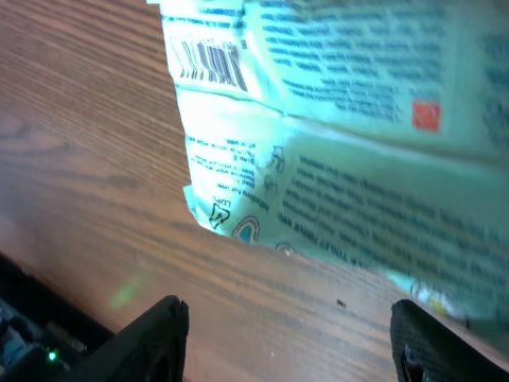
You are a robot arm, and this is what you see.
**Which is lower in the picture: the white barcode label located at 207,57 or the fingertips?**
The fingertips.

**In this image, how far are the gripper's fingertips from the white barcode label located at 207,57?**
7.2 cm.

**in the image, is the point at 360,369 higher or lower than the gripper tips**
Lower.

